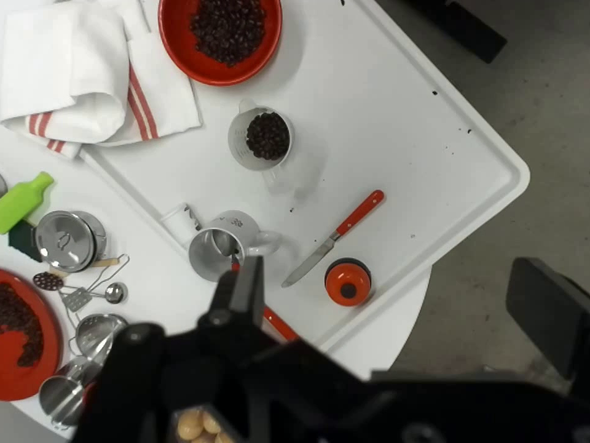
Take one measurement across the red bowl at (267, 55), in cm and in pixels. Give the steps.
Physical size ≈ 15.7 cm
Opposite edges: (163, 43), (278, 43)
Apparent size = 278 − 163 = 115 px
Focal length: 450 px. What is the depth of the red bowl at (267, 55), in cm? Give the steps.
Depth = focal length × physical size / apparent size = 450 × 15.7 / 115 = 61.4 cm
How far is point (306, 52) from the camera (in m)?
0.631
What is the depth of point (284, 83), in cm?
64.4
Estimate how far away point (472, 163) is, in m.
0.628
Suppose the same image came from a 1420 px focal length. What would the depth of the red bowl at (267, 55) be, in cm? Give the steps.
Depth = focal length × physical size / apparent size = 1420 × 15.7 / 115 = 193.9 cm
